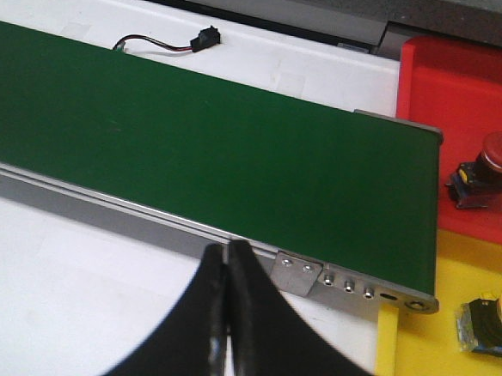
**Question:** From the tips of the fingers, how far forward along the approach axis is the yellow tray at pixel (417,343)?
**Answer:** 0.167 m.

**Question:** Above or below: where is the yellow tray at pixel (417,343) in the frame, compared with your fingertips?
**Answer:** Below.

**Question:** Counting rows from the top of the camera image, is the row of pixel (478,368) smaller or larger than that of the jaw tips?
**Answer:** Larger.

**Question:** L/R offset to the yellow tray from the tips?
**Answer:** 0.148 m to the right.

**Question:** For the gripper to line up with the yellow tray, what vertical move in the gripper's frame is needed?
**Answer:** 0.182 m down.

